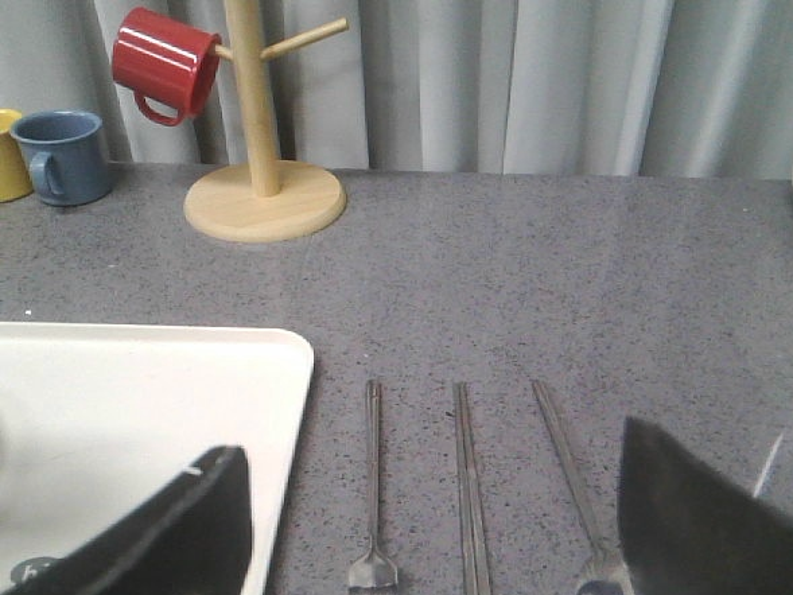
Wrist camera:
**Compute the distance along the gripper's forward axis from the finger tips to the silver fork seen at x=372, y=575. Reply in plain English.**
Along the tool axis, the silver fork seen at x=372, y=575 sits beyond the tool tip by 16.9 cm.

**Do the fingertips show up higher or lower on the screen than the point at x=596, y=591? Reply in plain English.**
In the 2D image, the fingertips appear higher than the point at x=596, y=591.

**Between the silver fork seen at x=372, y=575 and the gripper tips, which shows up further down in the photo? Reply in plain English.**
The silver fork seen at x=372, y=575 is further down in the photo.

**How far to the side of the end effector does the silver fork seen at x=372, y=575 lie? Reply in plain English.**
The lateral offset of the silver fork seen at x=372, y=575 from the gripper fingertips is 3.2 cm left.

